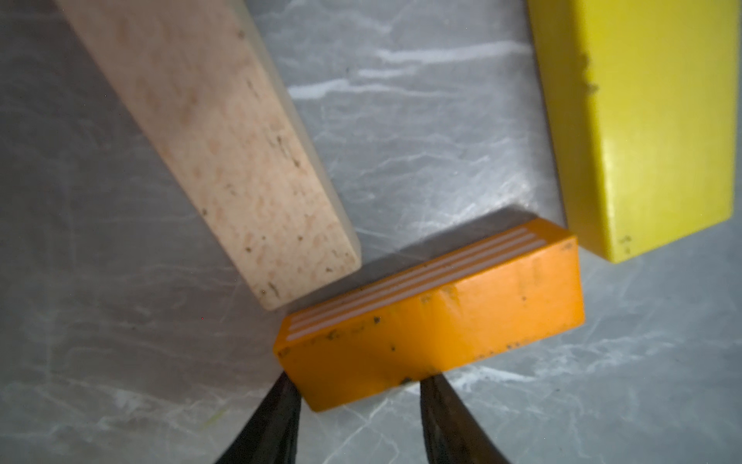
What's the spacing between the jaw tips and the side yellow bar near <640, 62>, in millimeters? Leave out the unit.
109

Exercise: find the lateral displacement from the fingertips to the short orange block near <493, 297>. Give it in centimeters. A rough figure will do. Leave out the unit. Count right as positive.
4

